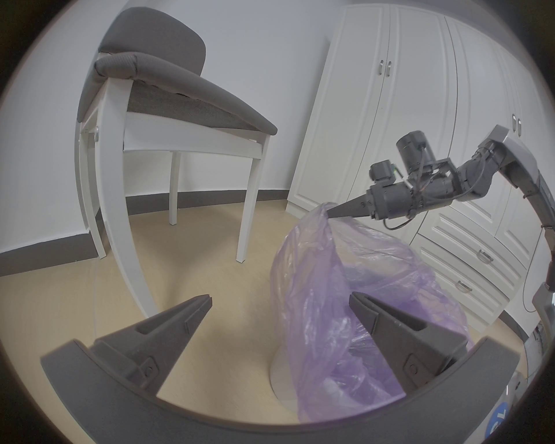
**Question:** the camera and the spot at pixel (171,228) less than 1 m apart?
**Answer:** yes

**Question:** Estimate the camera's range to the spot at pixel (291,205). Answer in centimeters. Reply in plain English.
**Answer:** The spot at pixel (291,205) has a depth from the camera of 104.4 cm.

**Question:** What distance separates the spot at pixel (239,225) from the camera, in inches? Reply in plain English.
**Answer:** From the viewpoint of this photo, the spot at pixel (239,225) is 29.4 in away.

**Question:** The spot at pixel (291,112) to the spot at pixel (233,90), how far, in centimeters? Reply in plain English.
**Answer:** Measured point to point, the spot at pixel (291,112) and the spot at pixel (233,90) are 49.3 cm apart.

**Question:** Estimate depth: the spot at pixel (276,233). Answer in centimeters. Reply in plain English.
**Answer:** The spot at pixel (276,233) has a depth from the camera of 77.5 cm.

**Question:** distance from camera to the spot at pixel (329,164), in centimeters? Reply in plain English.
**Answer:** Seen from the camera, the spot at pixel (329,164) lies at a depth of 79.9 cm.

